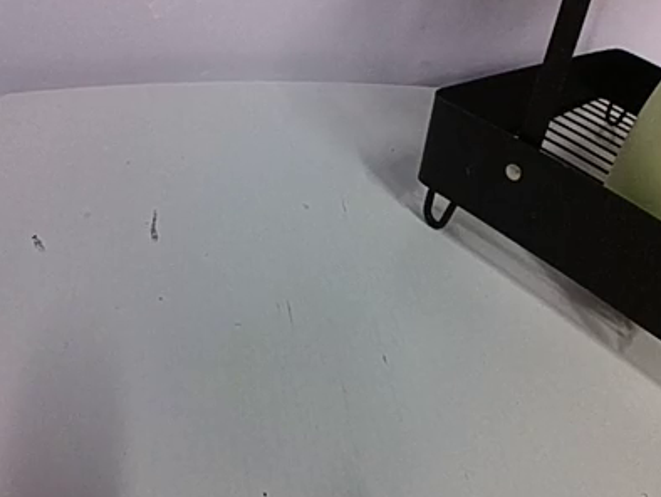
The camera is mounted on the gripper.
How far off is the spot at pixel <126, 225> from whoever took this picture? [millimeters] 289 millimetres
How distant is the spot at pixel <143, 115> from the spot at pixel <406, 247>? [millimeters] 216 millimetres
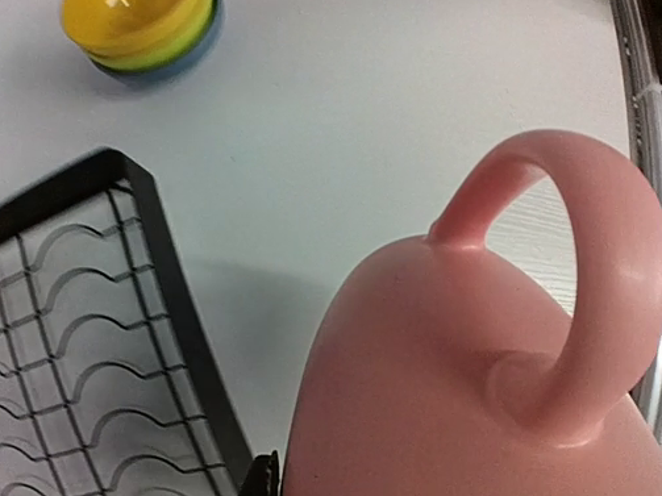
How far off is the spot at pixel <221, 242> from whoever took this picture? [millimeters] 302 millimetres
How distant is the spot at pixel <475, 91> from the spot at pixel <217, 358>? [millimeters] 269 millimetres
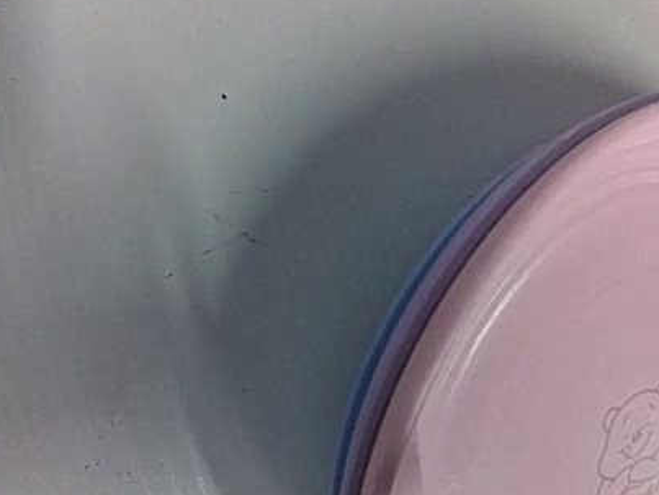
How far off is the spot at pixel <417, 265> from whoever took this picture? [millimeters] 142 millimetres
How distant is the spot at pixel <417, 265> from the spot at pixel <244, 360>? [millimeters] 50 millimetres
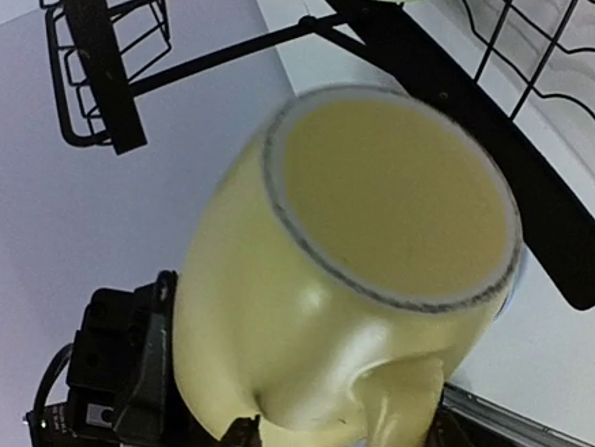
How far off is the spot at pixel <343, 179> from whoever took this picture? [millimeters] 83 millimetres
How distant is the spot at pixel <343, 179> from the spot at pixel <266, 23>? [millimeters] 677 millimetres
